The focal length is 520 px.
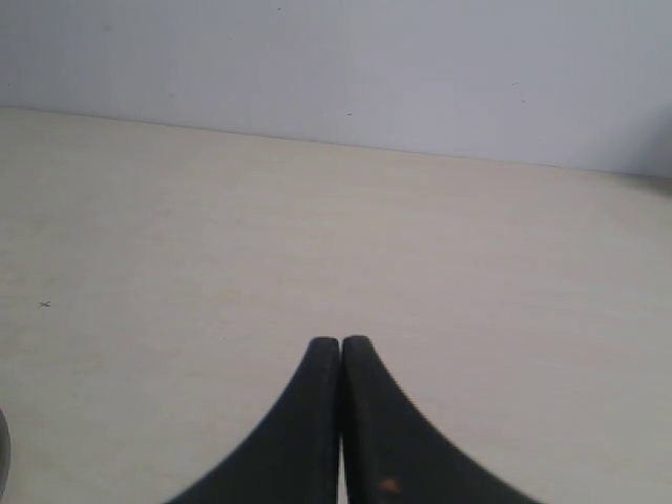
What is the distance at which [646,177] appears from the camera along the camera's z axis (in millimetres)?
635

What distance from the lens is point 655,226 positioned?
53.9 centimetres

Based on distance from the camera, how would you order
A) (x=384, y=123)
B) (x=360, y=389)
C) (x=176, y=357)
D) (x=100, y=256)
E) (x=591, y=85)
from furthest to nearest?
(x=384, y=123), (x=591, y=85), (x=100, y=256), (x=176, y=357), (x=360, y=389)

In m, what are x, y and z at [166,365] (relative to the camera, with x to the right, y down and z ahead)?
(-0.114, 0.091, 0.352)

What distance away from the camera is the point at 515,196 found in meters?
0.58

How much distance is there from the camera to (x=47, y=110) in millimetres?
749

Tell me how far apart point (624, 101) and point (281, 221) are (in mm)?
403

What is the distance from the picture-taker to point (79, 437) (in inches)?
11.96

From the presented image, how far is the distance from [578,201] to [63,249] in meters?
0.52

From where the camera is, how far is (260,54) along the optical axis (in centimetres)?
63.4

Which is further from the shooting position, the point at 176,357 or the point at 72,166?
the point at 72,166

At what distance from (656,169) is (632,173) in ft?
0.08

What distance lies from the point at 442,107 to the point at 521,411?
1.292 feet

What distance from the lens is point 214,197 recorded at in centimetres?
54.8

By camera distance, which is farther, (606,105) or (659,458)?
(606,105)

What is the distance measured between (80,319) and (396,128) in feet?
1.39

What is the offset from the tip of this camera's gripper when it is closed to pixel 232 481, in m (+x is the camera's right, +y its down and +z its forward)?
(-0.014, -0.003, -0.055)

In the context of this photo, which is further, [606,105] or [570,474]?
[606,105]

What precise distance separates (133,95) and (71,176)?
185 millimetres

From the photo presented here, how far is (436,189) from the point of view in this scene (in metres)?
0.58

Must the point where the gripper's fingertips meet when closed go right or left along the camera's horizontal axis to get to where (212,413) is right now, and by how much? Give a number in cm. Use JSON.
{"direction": "left", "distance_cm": 7.7}

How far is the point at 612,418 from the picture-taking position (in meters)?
0.33

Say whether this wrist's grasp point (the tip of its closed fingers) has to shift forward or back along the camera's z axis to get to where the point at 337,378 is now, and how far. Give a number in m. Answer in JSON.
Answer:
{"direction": "back", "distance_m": 0.024}

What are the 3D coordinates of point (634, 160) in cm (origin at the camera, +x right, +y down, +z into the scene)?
(35.4, -8.4, 61.7)

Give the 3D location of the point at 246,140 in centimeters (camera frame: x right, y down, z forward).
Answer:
(-11.6, -12.0, 68.0)

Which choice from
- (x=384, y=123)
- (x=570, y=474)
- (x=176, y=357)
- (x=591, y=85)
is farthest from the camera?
(x=384, y=123)

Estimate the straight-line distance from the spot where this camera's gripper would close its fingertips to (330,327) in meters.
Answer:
0.27
